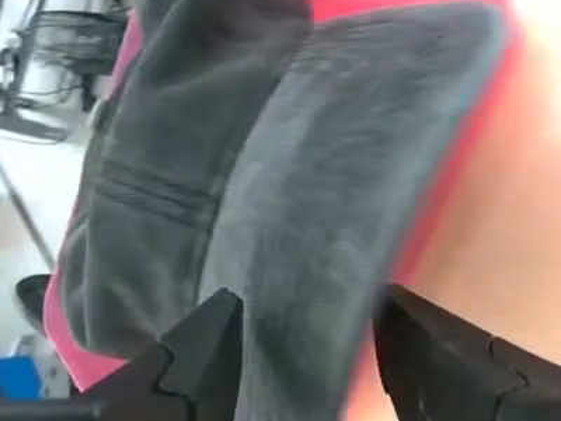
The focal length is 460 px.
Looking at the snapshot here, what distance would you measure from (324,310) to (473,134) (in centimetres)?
12.2

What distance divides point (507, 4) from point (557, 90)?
0.140 feet

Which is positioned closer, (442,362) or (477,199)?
(442,362)

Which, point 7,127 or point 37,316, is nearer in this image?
point 37,316

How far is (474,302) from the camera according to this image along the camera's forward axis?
18.0 cm

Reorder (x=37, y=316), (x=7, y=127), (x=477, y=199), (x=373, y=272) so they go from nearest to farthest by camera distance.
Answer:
(x=373, y=272)
(x=477, y=199)
(x=37, y=316)
(x=7, y=127)

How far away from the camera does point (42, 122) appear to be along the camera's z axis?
7.880 ft

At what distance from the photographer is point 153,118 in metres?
0.187

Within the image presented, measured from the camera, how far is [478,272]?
18.0 cm

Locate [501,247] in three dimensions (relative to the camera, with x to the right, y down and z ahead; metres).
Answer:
(0.084, 0.014, 0.176)

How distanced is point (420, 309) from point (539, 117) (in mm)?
123

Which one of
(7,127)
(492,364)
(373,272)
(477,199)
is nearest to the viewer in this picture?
(492,364)

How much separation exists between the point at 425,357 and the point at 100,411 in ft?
0.197

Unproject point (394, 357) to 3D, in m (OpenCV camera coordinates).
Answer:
(0.023, 0.030, 0.092)

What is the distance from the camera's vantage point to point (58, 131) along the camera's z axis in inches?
94.41

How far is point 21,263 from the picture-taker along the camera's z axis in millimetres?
2586

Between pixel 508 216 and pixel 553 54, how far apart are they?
0.063m

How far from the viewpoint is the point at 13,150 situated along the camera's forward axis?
113.97 inches

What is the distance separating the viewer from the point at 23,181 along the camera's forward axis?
8.929 feet

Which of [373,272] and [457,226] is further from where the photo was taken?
[457,226]

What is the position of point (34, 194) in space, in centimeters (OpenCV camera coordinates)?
(-144.0, -9.4, 258.2)

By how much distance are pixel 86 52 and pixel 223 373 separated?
64.05 inches

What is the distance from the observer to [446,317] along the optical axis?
8.4cm
